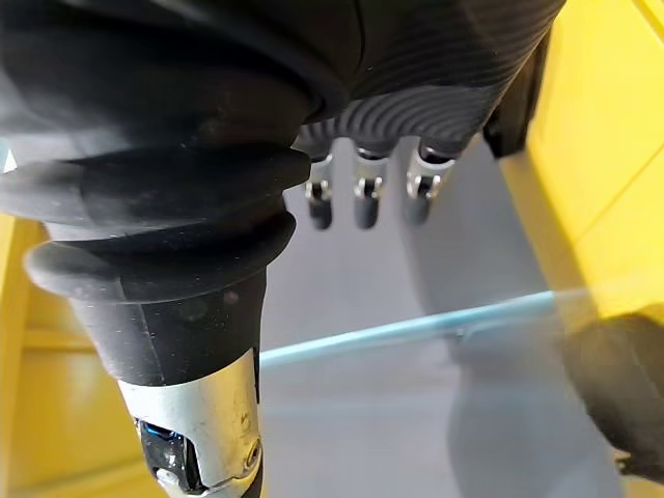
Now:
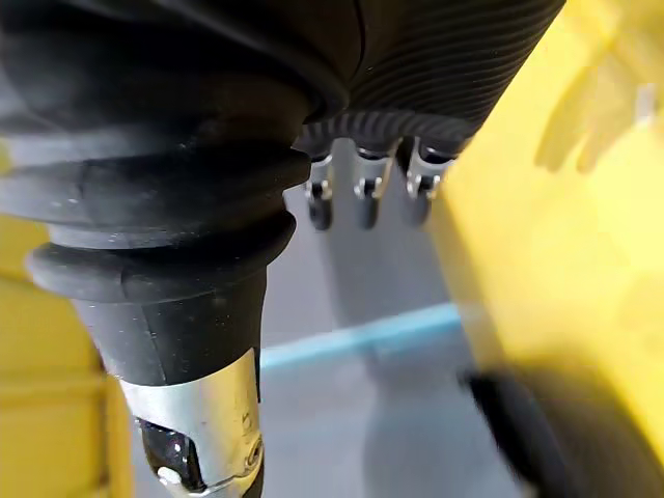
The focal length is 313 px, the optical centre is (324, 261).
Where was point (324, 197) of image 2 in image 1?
on the gripper
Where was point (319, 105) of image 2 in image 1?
on the gripper
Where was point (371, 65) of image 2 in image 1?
on the gripper
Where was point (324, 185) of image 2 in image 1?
on the gripper
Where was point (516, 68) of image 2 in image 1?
on the gripper
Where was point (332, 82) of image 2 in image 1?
on the gripper
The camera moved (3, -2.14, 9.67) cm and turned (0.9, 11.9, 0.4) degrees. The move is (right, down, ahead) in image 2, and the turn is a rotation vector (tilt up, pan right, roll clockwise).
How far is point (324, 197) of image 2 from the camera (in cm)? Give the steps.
Same point in image 1: it moves with the camera, so can't triangulate
Depth ≈ 18.0 cm
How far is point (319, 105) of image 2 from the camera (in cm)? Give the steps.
Same point in image 1: it moves with the camera, so can't triangulate
Depth ≈ 7.1 cm
